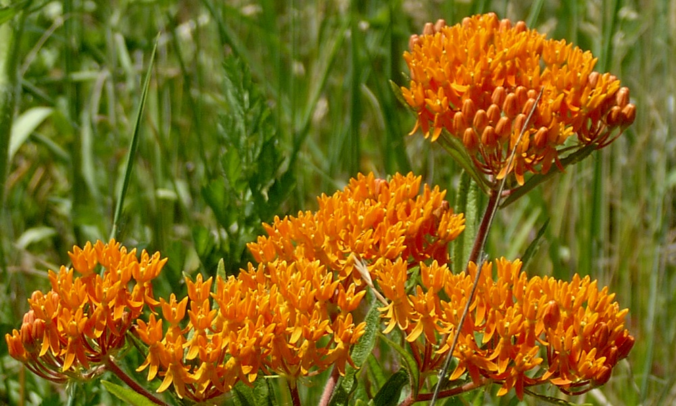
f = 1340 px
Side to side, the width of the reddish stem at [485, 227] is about 4 mm.
